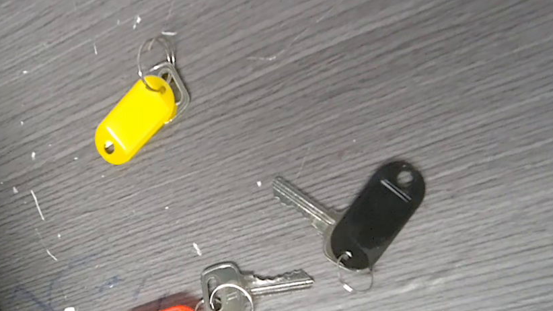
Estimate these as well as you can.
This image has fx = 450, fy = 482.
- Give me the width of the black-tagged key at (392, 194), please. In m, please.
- Approximately 0.023 m.
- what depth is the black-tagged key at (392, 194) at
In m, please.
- It's roughly 0.194 m from the lens.
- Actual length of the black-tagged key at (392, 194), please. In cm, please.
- Roughly 5.0 cm.
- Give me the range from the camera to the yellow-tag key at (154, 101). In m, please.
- Estimated at 0.217 m.
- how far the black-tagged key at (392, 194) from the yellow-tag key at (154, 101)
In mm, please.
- About 116 mm apart.
